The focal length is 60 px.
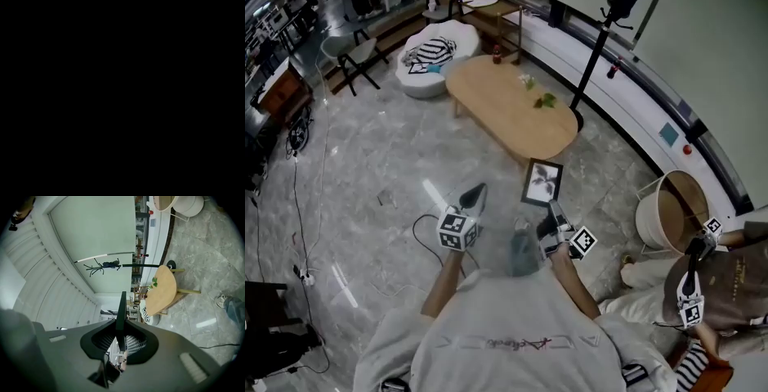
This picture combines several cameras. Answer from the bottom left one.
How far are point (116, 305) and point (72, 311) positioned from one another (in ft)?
7.912

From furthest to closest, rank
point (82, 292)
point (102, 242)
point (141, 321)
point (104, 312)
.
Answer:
point (104, 312) > point (141, 321) > point (82, 292) > point (102, 242)

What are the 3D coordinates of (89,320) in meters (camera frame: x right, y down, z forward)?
(-1.672, 1.498, 2.732)

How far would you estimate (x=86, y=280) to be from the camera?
212.5cm

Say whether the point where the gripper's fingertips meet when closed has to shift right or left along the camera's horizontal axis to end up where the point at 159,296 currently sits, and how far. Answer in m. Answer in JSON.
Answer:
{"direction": "right", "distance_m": 0.528}

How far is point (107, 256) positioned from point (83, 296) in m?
2.133

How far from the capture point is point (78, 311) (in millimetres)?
2052

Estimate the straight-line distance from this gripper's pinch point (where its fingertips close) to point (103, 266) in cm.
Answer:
112.5

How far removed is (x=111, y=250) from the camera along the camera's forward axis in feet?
3.952

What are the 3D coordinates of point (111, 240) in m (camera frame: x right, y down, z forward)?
(-0.192, -1.118, 1.006)

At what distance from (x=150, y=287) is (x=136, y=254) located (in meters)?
1.257

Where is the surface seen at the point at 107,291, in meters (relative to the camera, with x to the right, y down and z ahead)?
(-0.642, -0.027, 2.721)

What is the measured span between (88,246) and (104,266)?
78.3cm

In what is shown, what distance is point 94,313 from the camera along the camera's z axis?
3307mm

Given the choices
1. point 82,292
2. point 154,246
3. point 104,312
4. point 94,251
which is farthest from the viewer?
point 104,312

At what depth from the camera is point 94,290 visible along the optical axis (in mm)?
2693

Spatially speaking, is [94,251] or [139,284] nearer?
[94,251]

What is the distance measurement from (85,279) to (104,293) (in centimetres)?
108.5

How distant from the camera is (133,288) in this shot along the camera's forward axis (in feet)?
8.731

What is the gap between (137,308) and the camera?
7.870 feet

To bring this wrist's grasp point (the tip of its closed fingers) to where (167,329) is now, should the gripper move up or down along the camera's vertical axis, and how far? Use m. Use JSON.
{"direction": "down", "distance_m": 0.738}

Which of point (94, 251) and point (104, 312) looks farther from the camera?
point (104, 312)

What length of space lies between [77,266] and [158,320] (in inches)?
116.49

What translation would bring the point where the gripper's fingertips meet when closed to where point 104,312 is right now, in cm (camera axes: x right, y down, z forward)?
(-200.7, 240.2, 660.6)

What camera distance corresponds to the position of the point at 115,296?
2.656 metres

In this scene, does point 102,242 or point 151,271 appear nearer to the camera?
point 102,242

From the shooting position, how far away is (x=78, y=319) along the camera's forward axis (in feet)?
6.641
